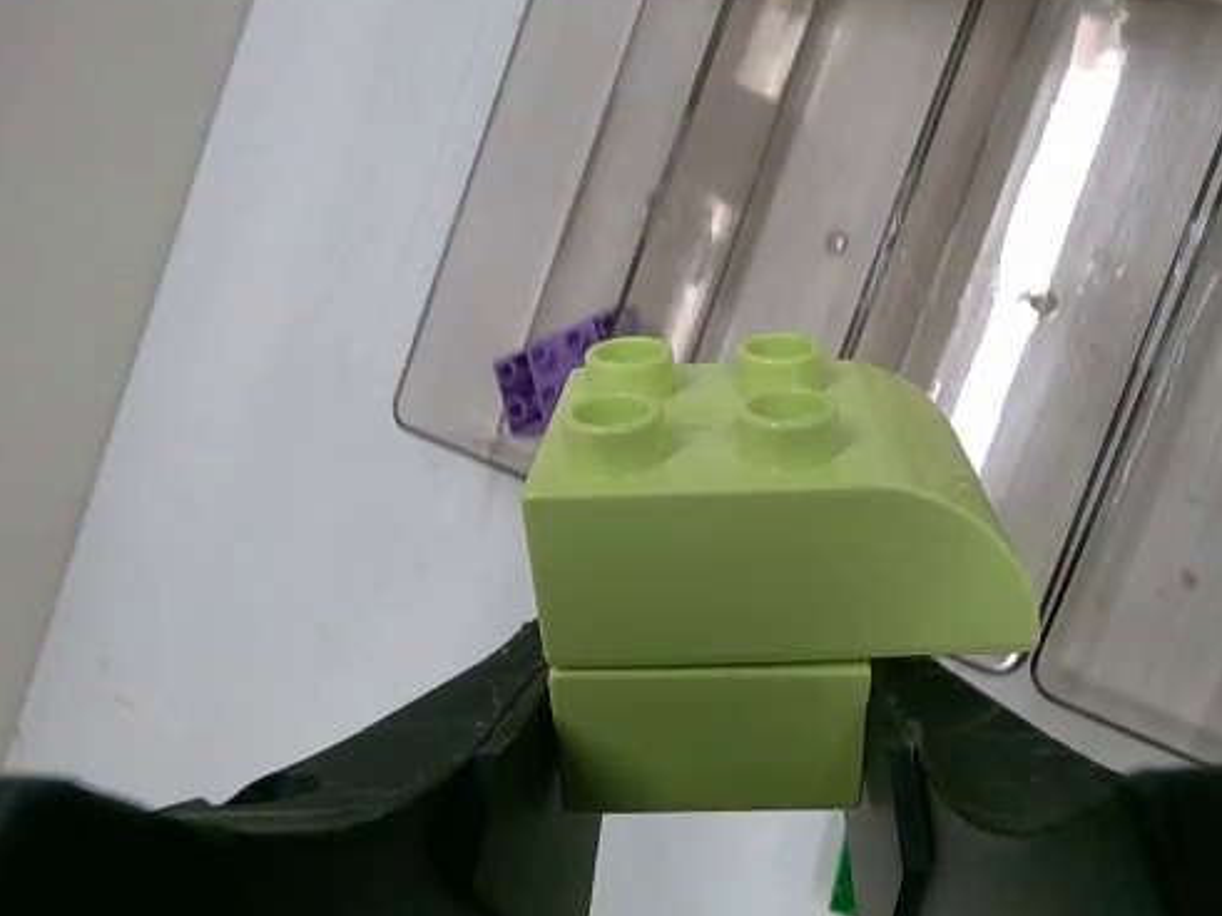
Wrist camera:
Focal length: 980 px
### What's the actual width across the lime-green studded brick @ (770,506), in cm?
4.5 cm

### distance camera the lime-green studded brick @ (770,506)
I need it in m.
0.092 m

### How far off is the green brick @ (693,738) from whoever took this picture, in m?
0.104 m

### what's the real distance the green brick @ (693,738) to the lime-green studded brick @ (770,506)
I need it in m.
0.029 m

